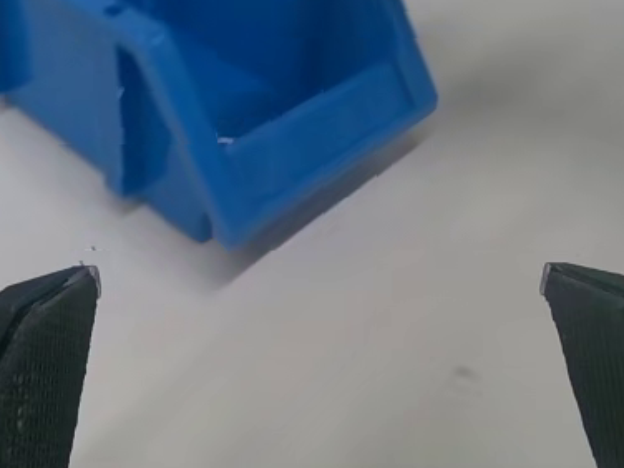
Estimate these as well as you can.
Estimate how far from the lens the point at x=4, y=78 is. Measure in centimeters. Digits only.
27.7

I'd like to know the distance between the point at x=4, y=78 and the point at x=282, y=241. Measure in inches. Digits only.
5.6

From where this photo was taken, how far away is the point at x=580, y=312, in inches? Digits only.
3.7

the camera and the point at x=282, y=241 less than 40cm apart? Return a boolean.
true

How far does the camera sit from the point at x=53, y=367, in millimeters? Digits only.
80

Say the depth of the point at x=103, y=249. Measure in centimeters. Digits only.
24.0

